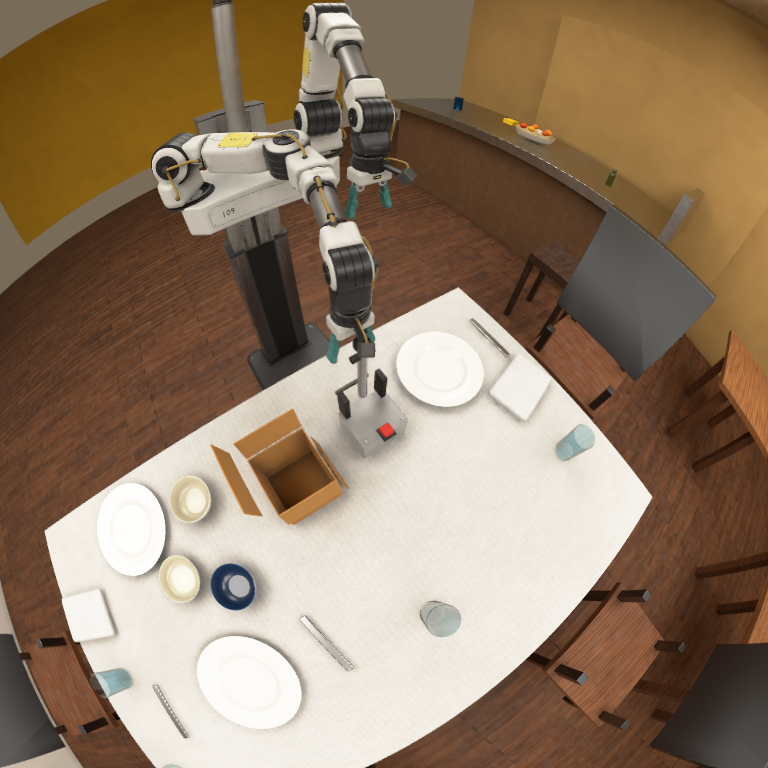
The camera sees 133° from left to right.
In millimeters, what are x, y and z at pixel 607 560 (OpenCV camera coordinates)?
(620, 490, 676)

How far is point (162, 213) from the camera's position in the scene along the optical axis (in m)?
2.755

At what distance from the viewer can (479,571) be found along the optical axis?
2.221 feet

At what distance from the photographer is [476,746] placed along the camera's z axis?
0.823 m

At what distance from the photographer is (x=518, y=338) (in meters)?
2.022

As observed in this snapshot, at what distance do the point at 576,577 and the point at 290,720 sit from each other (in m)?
0.797

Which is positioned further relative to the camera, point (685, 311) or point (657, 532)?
point (657, 532)

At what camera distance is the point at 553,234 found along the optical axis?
2.083 meters

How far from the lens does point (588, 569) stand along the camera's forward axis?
0.667 meters

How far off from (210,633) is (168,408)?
144.3 cm

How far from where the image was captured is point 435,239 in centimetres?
251.5

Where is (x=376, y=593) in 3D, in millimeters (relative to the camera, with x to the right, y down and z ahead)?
(-17, 475, 645)

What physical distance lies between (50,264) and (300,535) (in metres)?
4.726

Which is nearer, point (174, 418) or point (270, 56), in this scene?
point (174, 418)

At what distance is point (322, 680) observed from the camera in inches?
20.62

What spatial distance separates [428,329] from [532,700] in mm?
1796

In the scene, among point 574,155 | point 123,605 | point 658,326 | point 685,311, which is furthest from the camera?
point 574,155

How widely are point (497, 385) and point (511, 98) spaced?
353.4cm

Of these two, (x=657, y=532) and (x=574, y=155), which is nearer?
(x=657, y=532)

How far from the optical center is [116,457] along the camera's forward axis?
4.751 feet

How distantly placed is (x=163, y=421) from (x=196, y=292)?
103.6 centimetres

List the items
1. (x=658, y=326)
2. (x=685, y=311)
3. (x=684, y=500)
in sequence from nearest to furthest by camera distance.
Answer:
(x=685, y=311) → (x=658, y=326) → (x=684, y=500)

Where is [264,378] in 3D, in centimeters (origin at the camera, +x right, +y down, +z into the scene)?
(-56.4, -2.6, 148.9)
